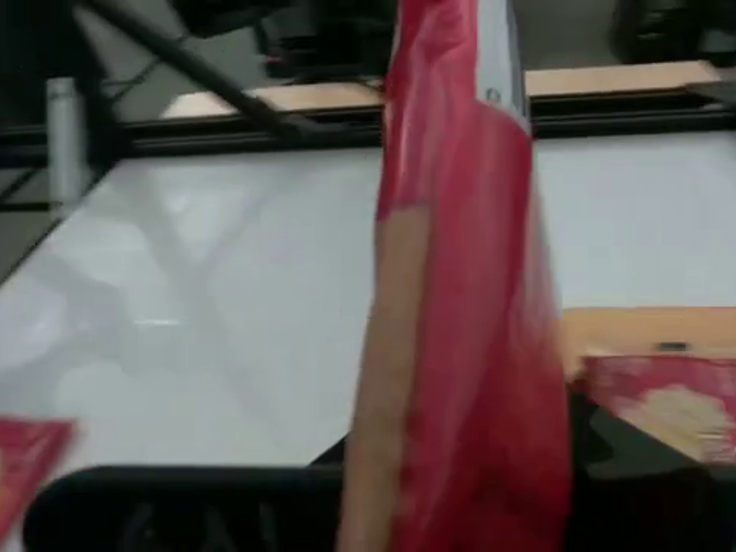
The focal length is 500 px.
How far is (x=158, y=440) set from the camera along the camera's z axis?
1.124 ft

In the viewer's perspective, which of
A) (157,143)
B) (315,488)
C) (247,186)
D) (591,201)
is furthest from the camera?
(157,143)

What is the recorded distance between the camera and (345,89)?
658mm

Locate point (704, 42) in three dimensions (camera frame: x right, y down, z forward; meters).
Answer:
(1.630, -1.137, 2.234)

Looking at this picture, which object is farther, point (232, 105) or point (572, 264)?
point (232, 105)

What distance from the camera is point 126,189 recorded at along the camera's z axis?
1.898 feet

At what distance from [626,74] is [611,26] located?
7.966 ft

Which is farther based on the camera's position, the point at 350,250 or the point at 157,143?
the point at 157,143

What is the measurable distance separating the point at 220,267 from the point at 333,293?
0.378 ft

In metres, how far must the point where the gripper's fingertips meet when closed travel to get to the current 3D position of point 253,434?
0.26

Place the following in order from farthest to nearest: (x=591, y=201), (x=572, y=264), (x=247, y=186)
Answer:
(x=247, y=186), (x=591, y=201), (x=572, y=264)

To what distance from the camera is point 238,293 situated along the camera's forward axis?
43.1 cm

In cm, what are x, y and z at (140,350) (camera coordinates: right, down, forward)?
(-17.5, 5.8, 40.1)

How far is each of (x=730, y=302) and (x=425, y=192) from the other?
0.39m

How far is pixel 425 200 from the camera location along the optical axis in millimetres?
61

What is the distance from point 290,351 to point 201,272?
134 mm

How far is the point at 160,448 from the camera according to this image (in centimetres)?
33.8

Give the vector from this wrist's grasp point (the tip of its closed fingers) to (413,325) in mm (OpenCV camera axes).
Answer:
(-16, -13, -52)

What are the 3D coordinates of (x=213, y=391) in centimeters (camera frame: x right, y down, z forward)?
(-10.9, 8.2, 36.4)

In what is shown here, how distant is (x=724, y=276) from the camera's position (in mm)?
358

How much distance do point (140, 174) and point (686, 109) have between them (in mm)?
617

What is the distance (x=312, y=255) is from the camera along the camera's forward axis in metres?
0.45

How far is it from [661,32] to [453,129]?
2.81 m

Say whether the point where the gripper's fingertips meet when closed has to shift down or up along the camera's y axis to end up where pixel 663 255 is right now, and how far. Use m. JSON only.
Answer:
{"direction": "up", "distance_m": 0.036}

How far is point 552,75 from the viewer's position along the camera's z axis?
61.9 cm

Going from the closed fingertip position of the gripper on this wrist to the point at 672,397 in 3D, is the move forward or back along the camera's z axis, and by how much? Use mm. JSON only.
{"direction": "forward", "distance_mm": 128}

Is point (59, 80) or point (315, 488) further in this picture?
point (59, 80)
